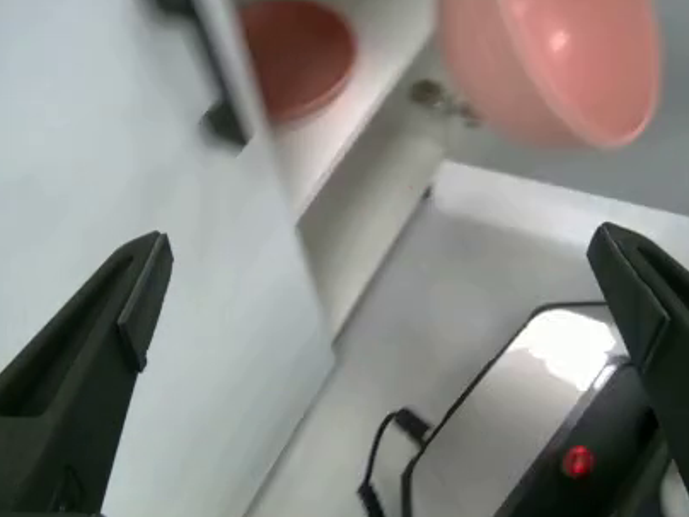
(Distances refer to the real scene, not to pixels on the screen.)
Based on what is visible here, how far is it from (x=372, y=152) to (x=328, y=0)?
268mm

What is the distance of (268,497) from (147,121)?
621 mm

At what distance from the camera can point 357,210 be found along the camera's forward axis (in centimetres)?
80.1

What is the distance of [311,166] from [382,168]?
0.340 m

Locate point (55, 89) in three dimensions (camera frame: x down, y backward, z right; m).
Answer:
(-0.057, -0.192, -0.099)

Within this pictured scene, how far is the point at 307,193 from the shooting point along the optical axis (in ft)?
1.618

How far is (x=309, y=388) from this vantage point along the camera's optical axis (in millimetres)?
618

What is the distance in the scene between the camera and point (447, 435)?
57.1 centimetres

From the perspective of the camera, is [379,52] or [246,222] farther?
[379,52]

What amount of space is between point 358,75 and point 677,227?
0.601 meters

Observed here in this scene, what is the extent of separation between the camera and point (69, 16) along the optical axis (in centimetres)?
18.7

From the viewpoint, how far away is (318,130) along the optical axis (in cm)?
52.3

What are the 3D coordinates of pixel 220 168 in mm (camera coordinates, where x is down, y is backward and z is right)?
(-47, -295, -65)

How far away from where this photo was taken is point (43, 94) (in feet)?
0.621

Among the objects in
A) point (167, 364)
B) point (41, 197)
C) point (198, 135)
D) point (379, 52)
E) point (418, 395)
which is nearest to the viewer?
point (41, 197)

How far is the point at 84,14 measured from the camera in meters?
0.191

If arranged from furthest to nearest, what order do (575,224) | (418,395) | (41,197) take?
(575,224), (418,395), (41,197)

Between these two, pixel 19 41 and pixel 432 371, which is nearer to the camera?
pixel 19 41

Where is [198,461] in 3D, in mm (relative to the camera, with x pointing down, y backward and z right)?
(157, -424, -112)

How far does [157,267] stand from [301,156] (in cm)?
40.0

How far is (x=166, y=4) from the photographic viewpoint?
214 millimetres

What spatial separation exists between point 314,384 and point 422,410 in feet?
0.696
